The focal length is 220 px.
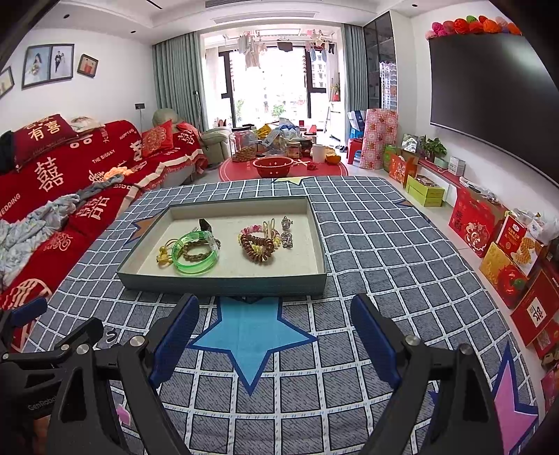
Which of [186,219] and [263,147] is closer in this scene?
[186,219]

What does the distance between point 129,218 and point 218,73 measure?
4.65 m

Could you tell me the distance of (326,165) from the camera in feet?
3.57

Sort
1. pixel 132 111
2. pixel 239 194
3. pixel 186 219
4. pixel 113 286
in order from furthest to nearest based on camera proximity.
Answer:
pixel 132 111 → pixel 239 194 → pixel 186 219 → pixel 113 286

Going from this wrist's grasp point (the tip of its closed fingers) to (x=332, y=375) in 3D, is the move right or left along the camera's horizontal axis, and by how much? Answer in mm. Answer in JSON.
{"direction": "right", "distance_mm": 54}

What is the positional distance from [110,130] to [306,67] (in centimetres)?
406.1

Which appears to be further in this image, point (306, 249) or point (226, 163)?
point (226, 163)

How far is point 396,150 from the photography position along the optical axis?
2.08 m

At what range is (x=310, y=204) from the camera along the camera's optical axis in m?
0.37

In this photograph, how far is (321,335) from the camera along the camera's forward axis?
205 mm

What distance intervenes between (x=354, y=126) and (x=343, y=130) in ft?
1.25

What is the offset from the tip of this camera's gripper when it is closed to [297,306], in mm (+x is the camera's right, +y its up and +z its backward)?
(27, -41, -109)

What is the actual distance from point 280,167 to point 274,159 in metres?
0.16

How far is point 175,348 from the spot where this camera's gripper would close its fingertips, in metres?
0.07

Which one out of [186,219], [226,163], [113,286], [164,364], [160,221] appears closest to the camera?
[164,364]

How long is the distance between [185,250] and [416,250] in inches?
14.84

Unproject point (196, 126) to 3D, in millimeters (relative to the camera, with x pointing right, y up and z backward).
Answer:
(-1237, 1816, -2971)

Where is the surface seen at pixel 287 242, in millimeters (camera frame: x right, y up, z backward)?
(22, -5, -330)

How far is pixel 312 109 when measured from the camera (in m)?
4.12

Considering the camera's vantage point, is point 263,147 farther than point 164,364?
Yes

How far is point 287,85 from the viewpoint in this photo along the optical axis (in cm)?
373.0

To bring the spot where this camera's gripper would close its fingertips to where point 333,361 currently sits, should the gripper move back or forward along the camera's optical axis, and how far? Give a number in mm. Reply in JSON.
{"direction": "forward", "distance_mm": 50}

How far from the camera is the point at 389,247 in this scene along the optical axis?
0.31m

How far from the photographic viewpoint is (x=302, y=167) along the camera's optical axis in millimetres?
1060

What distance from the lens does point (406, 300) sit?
0.738 feet

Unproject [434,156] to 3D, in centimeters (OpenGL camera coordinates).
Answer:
(174.1, 88.9, -171.3)

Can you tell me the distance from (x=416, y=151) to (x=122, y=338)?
2.84m
